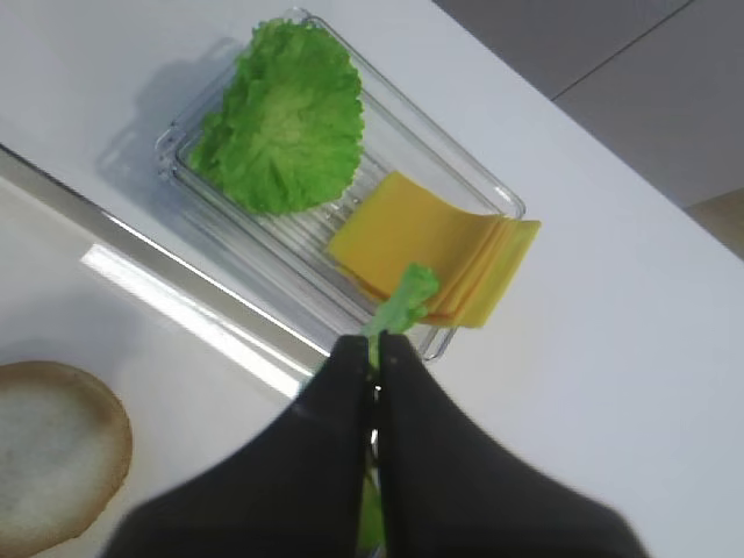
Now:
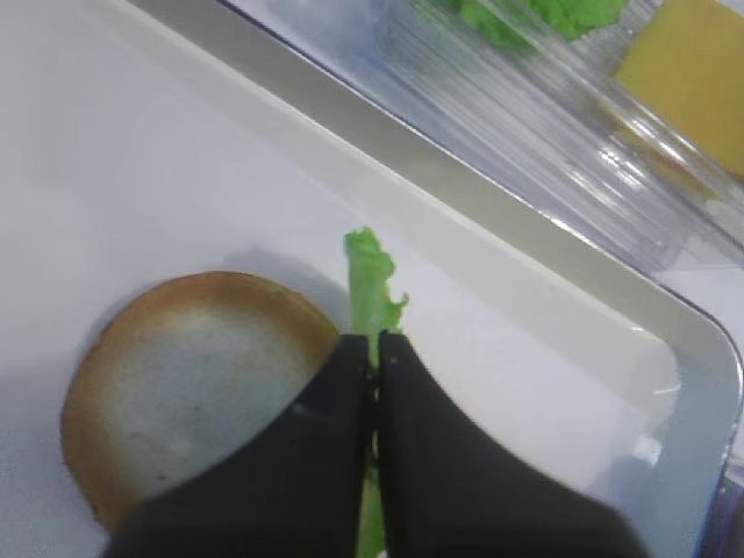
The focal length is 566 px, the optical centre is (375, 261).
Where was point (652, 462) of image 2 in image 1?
hidden
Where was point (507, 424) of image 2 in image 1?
hidden
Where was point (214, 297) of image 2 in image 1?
[27, 377]
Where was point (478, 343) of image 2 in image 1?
[230, 409]
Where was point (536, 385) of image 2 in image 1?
hidden
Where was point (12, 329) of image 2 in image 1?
out of view
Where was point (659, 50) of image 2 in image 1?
[372, 216]
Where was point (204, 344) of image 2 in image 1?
[16, 409]
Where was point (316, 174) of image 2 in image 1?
[121, 288]
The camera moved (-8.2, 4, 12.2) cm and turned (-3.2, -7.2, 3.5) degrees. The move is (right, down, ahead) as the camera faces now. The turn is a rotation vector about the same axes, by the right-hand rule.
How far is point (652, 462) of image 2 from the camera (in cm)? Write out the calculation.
Same point in image 1: hidden, so can't triangulate
Depth by eye ≈ 24.6 cm
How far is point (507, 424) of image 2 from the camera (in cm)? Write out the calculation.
Same point in image 1: hidden, so can't triangulate
Depth by eye ≈ 23.4 cm
